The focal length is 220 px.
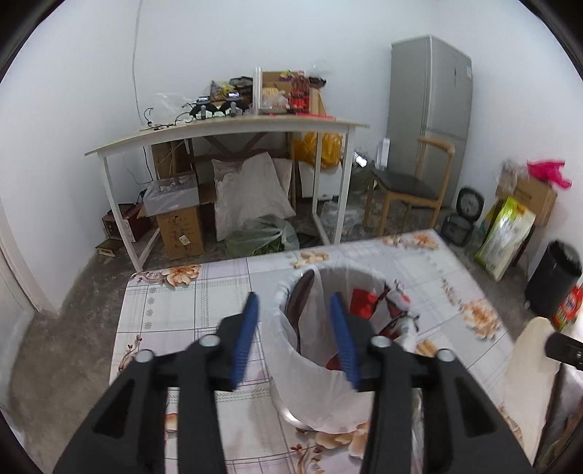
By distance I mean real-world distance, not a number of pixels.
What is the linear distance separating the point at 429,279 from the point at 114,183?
2072mm

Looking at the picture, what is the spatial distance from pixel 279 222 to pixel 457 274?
79.8 centimetres

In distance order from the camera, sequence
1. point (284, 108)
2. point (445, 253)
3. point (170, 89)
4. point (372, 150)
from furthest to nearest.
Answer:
point (372, 150), point (170, 89), point (284, 108), point (445, 253)

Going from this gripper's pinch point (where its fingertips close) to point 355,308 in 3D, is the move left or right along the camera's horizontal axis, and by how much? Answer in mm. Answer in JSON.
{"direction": "right", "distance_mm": 54}

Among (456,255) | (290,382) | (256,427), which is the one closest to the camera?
(290,382)

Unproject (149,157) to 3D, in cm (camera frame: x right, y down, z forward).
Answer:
(-100.3, -61.9, 125.6)

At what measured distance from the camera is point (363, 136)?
1.950 m

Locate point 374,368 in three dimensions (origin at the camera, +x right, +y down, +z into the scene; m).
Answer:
(0.028, 0.041, 0.063)

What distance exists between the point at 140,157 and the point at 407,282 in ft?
7.500

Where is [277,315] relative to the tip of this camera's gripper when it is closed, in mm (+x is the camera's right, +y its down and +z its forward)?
(-9, 11, 10)

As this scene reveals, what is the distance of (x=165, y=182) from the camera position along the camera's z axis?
1076mm

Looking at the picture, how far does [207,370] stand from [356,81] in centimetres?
232.5

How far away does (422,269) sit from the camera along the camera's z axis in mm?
427

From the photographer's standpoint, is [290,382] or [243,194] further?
[243,194]

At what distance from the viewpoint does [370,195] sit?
4.644 feet

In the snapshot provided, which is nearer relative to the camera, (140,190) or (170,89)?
(170,89)

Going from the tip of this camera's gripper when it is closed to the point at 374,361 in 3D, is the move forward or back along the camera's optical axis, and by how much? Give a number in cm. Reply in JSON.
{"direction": "back", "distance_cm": 6.4}

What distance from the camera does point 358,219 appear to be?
1.573 m

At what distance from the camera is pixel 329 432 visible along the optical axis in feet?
0.541

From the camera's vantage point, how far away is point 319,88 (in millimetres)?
1566

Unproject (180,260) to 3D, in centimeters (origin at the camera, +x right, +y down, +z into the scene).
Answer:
(-63.7, 8.4, 116.7)

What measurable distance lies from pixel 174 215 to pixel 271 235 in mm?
521

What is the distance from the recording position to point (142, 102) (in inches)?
57.26

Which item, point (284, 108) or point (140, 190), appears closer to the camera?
point (284, 108)

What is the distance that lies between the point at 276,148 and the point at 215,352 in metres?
1.850

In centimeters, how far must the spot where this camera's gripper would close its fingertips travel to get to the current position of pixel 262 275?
27.5

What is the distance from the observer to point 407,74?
1.352 meters
